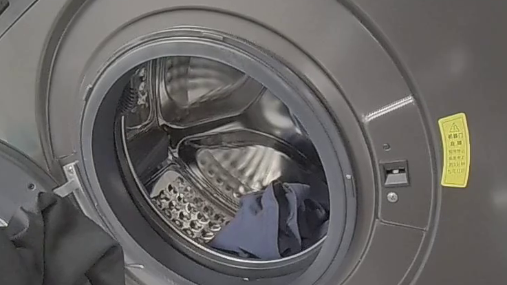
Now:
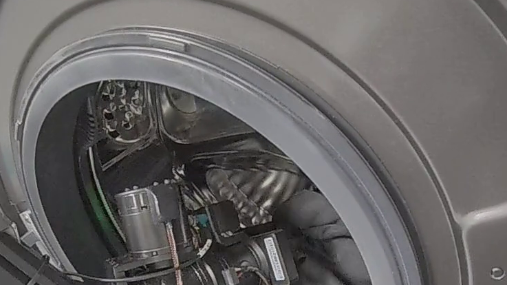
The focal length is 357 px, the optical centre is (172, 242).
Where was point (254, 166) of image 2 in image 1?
[232, 145]
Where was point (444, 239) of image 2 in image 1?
[355, 132]
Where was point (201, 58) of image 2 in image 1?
[230, 45]
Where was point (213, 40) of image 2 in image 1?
[236, 36]
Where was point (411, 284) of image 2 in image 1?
[342, 160]
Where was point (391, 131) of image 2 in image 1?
[323, 79]
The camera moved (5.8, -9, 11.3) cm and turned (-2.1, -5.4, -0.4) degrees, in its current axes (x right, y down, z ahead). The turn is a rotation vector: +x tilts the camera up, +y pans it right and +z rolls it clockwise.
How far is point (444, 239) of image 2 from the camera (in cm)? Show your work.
Match in image 1: (355, 132)
Lens distortion: too large to triangulate
Depth by eye ≈ 11.6 cm
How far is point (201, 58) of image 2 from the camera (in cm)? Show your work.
Match in image 1: (230, 45)
Lens distortion: too large to triangulate
Depth by eye ≈ 13.2 cm
